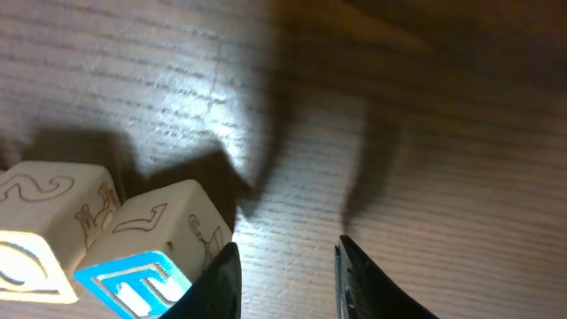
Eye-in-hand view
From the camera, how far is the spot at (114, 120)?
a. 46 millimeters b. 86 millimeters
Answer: b.
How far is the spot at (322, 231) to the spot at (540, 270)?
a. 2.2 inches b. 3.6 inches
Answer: b.
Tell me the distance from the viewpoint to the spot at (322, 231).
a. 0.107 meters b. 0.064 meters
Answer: a.
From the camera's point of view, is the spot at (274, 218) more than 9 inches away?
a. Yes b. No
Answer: b.
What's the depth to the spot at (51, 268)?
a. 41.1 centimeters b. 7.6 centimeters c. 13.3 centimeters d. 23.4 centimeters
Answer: b.
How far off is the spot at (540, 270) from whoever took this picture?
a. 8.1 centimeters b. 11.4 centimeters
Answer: b.
